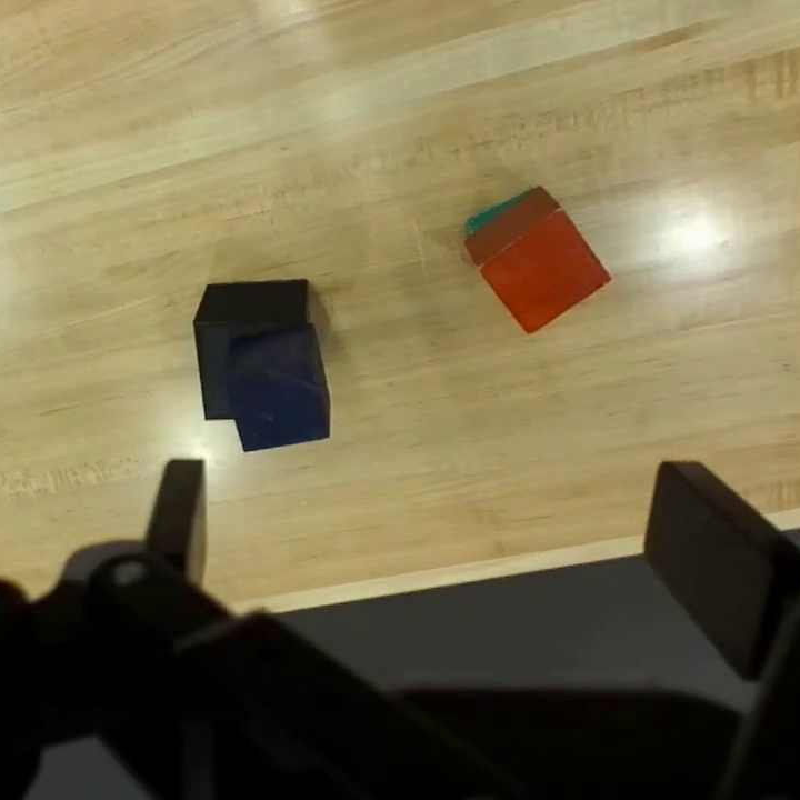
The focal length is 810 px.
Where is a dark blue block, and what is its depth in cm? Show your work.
Position in the image: (277, 387)
Endpoints: (265, 333), (287, 443)
Size in pixels = √((287 - 265)² + (443 - 333)²) = 112 px
Actual size ≈ 6.4 cm
Distance = focal length × actual size / size in pixels = 810 × 6.4 / 112 = 46.3 cm
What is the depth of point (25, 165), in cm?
50.2
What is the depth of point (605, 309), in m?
0.527
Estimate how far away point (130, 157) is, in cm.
49.6
